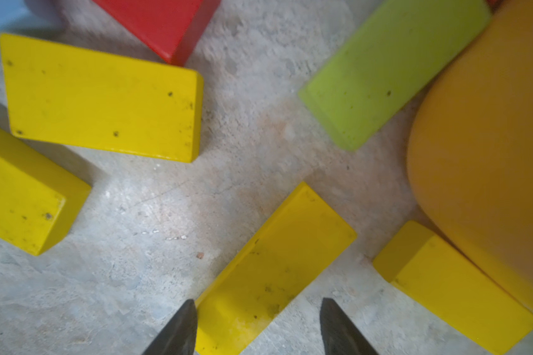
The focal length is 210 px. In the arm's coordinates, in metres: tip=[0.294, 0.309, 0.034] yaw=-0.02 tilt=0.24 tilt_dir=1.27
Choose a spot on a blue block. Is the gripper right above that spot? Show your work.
Blue block: pixel (14, 9)
Where the gripper would land: (260, 306)
Offset right in the picture ≈ -0.074 m
Offset up in the picture ≈ 0.105 m
Picture right, in the arm's axes = (cos(yaw), sin(yaw)) = (cos(-0.02), sin(-0.02)) = (1.000, -0.020)
Picture up, in the arm's axes = (-sin(yaw), cos(yaw)) = (0.020, 1.000)
Move = offset right × picture right + offset up × picture up = -0.074 × (1.000, -0.020) + 0.105 × (0.020, 1.000) = (-0.072, 0.106) m
Goal = tip + move = (0.294, 0.309) + (-0.072, 0.106) = (0.222, 0.415) m
Length of the move = √((-0.072)² + 0.106²) = 0.128 m
Lined up (within 0.02 m)? 0.128 ≥ 0.02, so no
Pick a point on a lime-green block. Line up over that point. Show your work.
Lime-green block: pixel (428, 21)
Where the gripper would land: (260, 306)
Offset right in the picture ≈ 0.054 m
Offset up in the picture ≈ 0.105 m
Picture right, in the arm's axes = (cos(yaw), sin(yaw)) = (cos(-0.02), sin(-0.02)) = (1.000, -0.020)
Picture up, in the arm's axes = (-sin(yaw), cos(yaw)) = (0.020, 1.000)
Move = offset right × picture right + offset up × picture up = 0.054 × (1.000, -0.020) + 0.105 × (0.020, 1.000) = (0.056, 0.104) m
Goal = tip + move = (0.294, 0.309) + (0.056, 0.104) = (0.350, 0.413) m
Length of the move = √(0.056² + 0.104²) = 0.118 m
Lined up before the move (within 0.02 m)? 0.118 ≥ 0.02, so no
